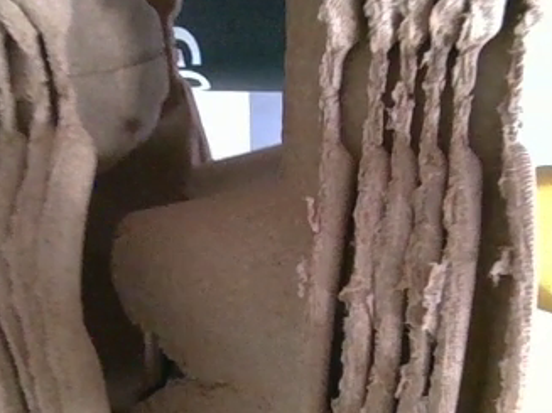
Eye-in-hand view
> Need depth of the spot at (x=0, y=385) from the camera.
~9.0 cm.
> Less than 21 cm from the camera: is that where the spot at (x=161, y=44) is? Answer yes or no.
Yes.
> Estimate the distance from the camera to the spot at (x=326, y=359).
~9.1 cm.
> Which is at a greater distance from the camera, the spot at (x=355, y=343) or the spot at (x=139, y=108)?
The spot at (x=139, y=108).
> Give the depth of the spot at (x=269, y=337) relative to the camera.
~9.5 cm.
